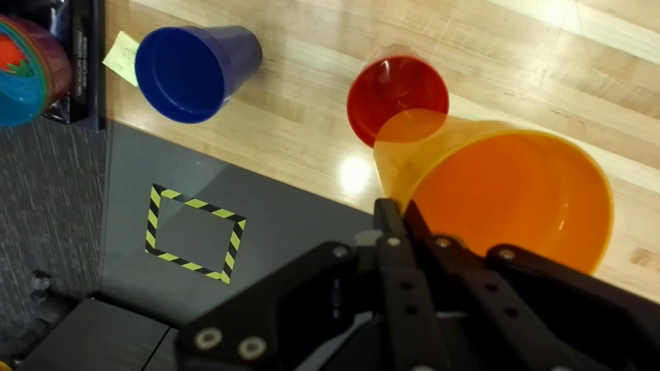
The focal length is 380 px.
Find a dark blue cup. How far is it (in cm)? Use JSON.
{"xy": [206, 72], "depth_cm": 43.8}
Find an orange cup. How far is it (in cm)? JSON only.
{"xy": [510, 196], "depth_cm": 20.9}
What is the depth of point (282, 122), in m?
0.516
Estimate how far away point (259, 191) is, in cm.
172.5
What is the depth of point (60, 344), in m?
1.995
